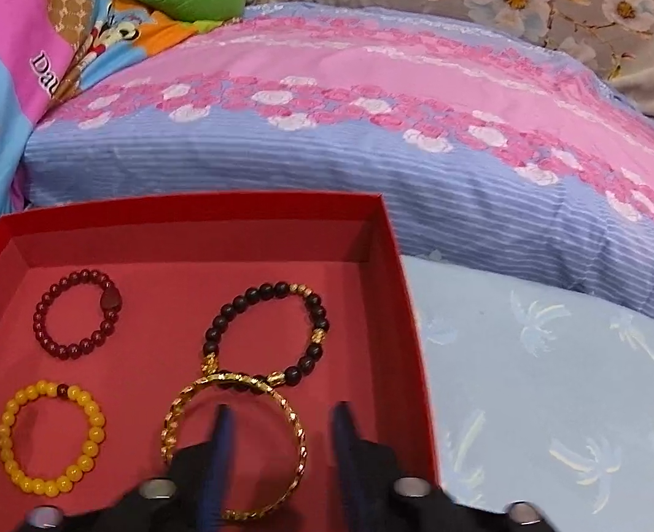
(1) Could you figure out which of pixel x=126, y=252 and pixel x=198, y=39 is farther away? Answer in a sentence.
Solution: Pixel x=198, y=39 is deeper.
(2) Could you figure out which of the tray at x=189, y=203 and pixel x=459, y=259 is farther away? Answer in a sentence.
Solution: Pixel x=459, y=259 is deeper.
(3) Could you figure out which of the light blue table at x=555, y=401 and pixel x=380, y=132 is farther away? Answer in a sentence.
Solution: Pixel x=380, y=132 is deeper.
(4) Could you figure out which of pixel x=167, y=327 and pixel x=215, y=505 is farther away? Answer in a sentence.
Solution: Pixel x=167, y=327 is deeper.
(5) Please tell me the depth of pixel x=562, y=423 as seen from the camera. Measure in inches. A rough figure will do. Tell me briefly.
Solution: About 6 in from the camera.
